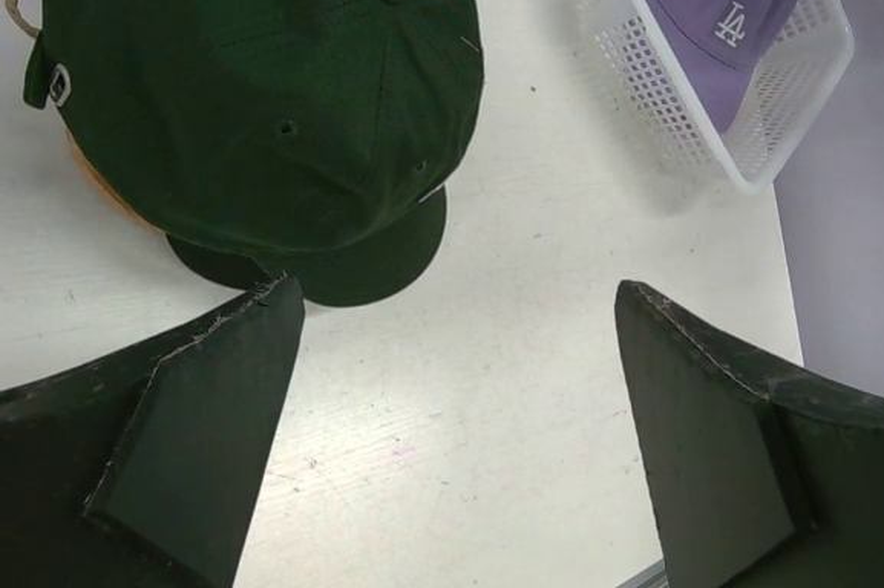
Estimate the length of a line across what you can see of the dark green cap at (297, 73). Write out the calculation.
True size ≈ 17.5 cm
Edge pixels: (37, 41), (478, 96)
Size in the image = sqrt((478 - 37)^2 + (96 - 41)^2) = 444 px
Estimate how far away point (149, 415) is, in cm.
8.2
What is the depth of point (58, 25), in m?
0.216
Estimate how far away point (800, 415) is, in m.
0.067
